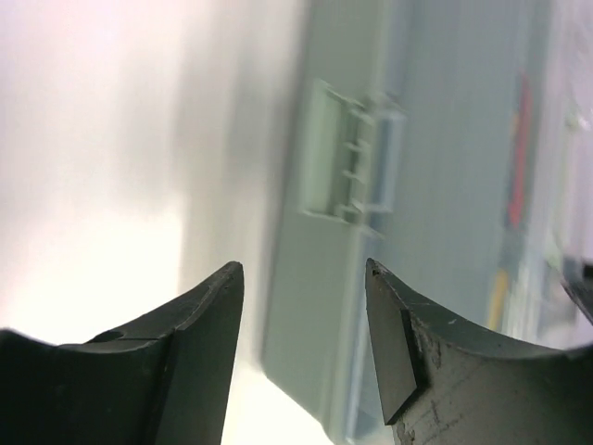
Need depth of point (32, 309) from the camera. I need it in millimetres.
Point (32, 309) sits about 218 millimetres away.

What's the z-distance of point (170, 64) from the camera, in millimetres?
The camera is 266 millimetres from point (170, 64).

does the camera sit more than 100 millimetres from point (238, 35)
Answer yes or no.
Yes

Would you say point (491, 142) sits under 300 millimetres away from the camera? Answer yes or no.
Yes

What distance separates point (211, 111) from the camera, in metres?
Maybe 0.292 metres.

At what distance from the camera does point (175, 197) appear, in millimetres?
That's 276 millimetres.

